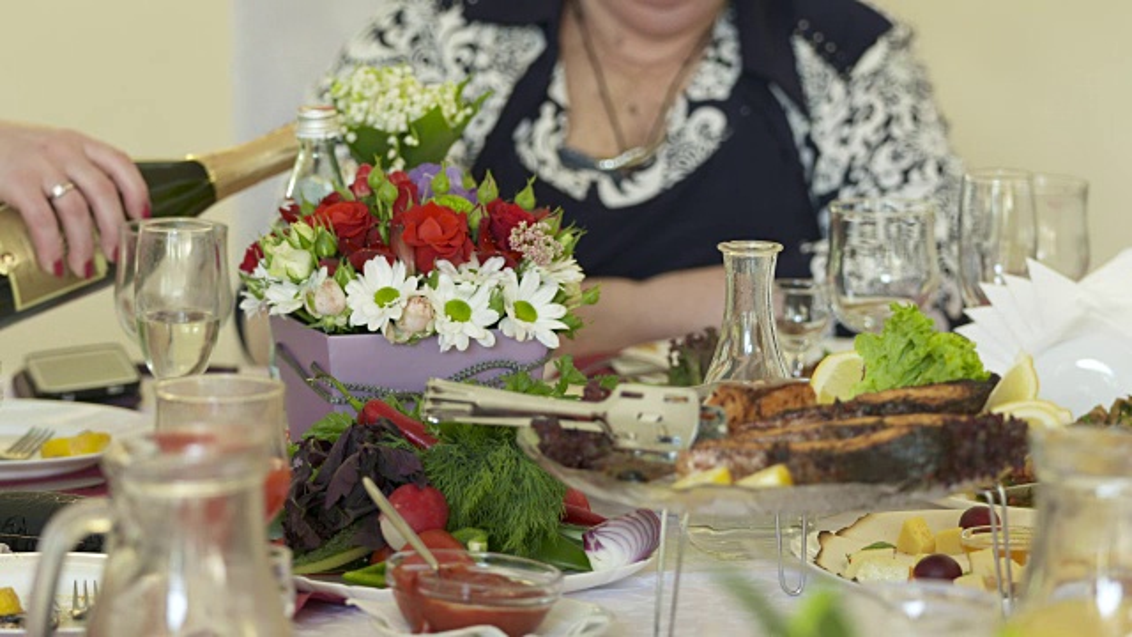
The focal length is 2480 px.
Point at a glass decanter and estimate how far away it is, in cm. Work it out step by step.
Position in the image: (745, 365)
Edge pixels: (734, 556), (752, 241)
Size in pixels = sqrt((752 - 734)**2 + (556 - 241)**2) = 316 px
Physical size ~ 23.4 cm
Distance from the camera = focal length * physical size / size in pixels = 2480 * 23.4 / 316 = 183.6 cm
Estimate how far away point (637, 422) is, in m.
1.510
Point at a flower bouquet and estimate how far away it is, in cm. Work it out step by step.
Position in the image: (414, 259)
Edge pixels: (241, 266), (573, 259)
Size in pixels = sqrt((573 - 241)**2 + (266 - 259)**2) = 332 px
Physical size ~ 26.3 cm
Distance from the camera = focal length * physical size / size in pixels = 2480 * 26.3 / 332 = 196.5 cm
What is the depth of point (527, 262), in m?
1.964
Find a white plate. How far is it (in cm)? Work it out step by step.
Position in the image: (384, 593)
Edge pixels: (296, 586), (650, 561)
Size in pixels = sqrt((650 - 296)**2 + (586 - 561)**2) = 355 px
Physical size ~ 23.9 cm
Distance from the camera = focal length * physical size / size in pixels = 2480 * 23.9 / 355 = 167.0 cm
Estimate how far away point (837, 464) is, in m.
1.445
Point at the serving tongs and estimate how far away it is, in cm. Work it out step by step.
Position in the image: (609, 414)
Edge pixels: (421, 404), (726, 425)
Size in pixels = sqrt((726 - 421)**2 + (425 - 404)**2) = 306 px
Physical size ~ 18.6 cm
Distance from the camera = focal length * physical size / size in pixels = 2480 * 18.6 / 306 = 150.7 cm
